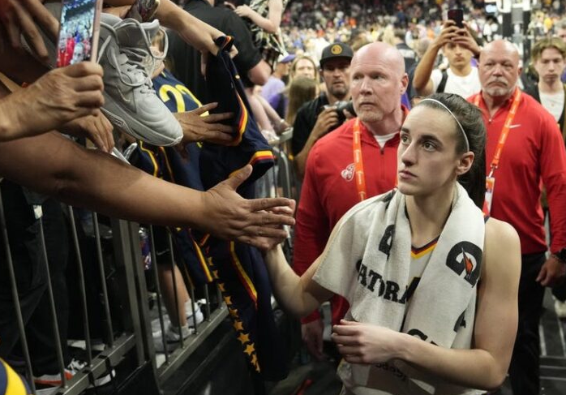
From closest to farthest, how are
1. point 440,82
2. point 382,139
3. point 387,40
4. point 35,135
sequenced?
point 35,135, point 382,139, point 440,82, point 387,40

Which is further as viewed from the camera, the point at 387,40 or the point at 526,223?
the point at 387,40

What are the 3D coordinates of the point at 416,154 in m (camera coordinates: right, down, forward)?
(0.45, -0.14, 2.21)

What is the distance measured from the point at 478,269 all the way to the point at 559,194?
192cm

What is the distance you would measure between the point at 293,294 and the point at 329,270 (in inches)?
7.2

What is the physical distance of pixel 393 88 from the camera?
3277 millimetres

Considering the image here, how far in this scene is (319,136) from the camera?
4016 mm

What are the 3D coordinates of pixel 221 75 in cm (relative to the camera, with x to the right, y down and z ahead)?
(-17, -35, 185)

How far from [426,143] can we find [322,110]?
237cm

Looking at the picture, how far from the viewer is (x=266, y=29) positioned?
4.36m

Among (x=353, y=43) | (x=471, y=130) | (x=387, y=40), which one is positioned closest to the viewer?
(x=471, y=130)

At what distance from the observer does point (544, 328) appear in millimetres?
5091

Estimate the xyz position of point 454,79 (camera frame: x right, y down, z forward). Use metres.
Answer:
(1.45, -0.99, 5.56)

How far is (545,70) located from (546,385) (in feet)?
7.81

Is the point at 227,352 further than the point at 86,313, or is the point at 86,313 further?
the point at 227,352

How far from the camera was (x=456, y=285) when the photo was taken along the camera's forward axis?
6.88 ft

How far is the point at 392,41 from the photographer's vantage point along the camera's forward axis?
8.58 meters

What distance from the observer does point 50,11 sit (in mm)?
1470

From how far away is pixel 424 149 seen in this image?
87.1 inches

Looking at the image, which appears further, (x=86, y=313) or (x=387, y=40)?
(x=387, y=40)

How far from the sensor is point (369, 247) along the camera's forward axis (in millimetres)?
2242

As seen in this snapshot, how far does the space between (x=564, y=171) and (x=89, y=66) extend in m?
3.20

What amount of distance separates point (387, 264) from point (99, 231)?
122cm
